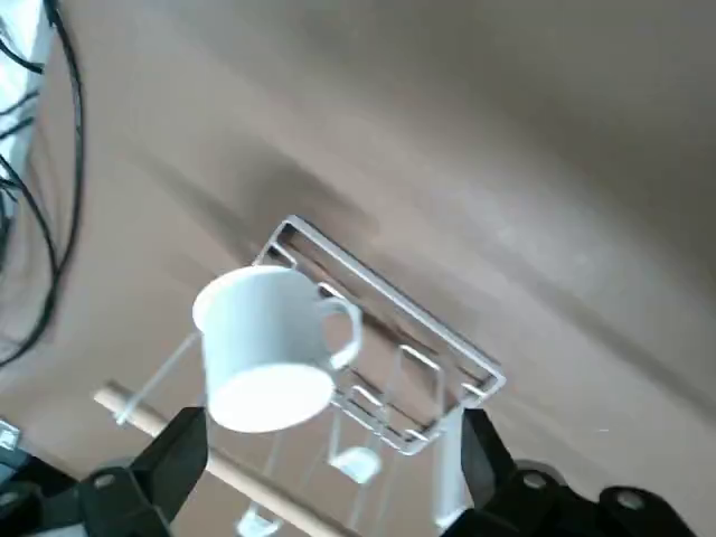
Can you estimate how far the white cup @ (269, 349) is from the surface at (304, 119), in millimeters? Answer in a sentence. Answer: As the crow flies, the surface at (304, 119) to the white cup @ (269, 349) is 180 mm.
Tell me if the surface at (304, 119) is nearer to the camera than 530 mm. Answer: Yes.
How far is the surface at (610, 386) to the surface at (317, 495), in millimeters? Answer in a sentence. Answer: The straight-line distance between the surface at (610, 386) and the surface at (317, 495) is 336 mm.
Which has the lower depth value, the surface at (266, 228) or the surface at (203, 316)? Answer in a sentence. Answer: Of the surface at (266, 228) and the surface at (203, 316), the one in front from the camera's view is the surface at (203, 316).
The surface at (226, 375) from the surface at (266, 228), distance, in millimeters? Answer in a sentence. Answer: Taking depth into account, the surface at (226, 375) and the surface at (266, 228) are 169 mm apart.
